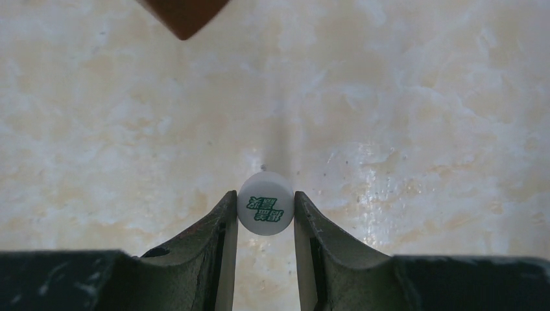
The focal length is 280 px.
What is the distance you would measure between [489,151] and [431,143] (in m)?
0.04

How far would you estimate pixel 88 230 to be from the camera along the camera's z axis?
226 mm

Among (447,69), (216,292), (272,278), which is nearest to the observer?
(216,292)

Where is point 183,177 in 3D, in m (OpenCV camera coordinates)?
(-0.070, 0.016, 0.215)

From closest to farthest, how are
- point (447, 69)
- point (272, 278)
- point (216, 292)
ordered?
point (216, 292)
point (447, 69)
point (272, 278)

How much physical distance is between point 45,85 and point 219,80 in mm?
140

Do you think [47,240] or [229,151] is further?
[47,240]

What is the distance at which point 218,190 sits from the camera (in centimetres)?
21.3

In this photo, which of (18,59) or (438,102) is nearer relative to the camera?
(438,102)

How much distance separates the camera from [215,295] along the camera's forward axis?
0.07m

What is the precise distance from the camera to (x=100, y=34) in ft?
0.69

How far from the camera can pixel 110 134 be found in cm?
21.7

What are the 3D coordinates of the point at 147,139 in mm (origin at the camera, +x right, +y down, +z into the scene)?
(-98, -14, 215)

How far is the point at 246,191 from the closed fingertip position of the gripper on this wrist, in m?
0.02

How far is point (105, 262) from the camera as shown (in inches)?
1.29

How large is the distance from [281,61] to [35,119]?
20.1cm

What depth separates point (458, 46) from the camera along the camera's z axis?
189 mm

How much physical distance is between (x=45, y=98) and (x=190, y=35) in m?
0.13

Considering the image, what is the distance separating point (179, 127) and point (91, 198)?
0.310 feet

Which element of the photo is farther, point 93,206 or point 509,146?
point 93,206

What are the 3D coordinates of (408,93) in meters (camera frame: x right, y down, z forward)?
(0.093, -0.045, 0.195)

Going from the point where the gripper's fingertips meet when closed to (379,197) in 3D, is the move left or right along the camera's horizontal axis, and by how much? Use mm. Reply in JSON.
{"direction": "right", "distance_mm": 80}

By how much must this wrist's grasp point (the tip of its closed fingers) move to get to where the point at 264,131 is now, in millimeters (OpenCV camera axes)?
(-4, -40, 57)

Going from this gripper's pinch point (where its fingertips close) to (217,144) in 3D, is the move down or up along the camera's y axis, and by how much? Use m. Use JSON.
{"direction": "up", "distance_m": 0.030}

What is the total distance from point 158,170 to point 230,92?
8.2 centimetres

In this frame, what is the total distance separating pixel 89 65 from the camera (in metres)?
0.21

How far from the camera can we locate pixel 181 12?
0.18 m
